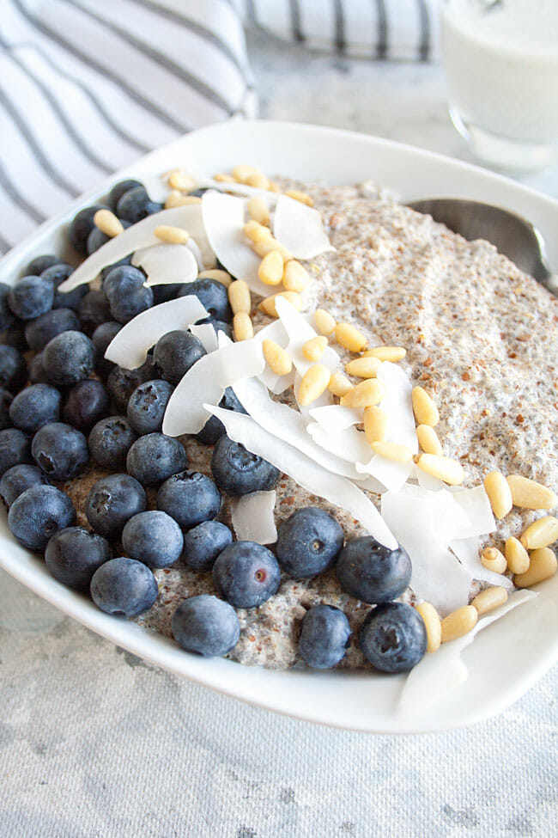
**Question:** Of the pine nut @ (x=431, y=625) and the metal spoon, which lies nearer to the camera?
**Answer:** the pine nut

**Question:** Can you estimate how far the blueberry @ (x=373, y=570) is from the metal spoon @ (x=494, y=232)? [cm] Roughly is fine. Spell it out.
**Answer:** twelve centimetres

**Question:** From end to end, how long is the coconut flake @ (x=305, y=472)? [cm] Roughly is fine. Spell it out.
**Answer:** five centimetres

